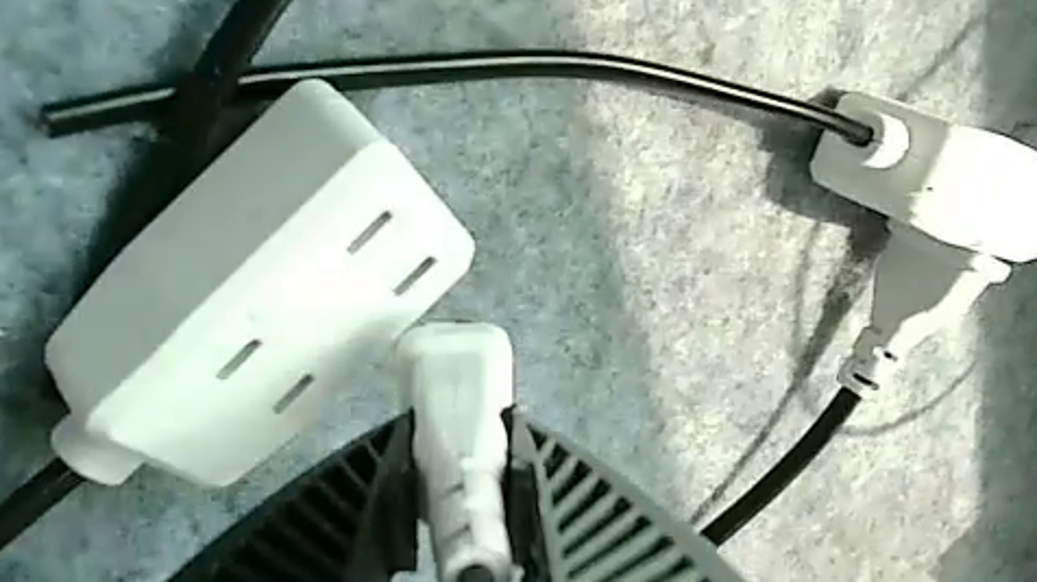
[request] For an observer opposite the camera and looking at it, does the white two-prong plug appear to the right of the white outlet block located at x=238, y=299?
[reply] No
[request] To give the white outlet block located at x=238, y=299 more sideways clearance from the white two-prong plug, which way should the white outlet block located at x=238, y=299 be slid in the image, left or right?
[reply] Left
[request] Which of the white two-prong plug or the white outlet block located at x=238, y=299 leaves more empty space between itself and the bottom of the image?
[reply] The white outlet block
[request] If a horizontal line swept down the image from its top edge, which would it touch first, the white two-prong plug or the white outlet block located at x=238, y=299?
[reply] The white outlet block
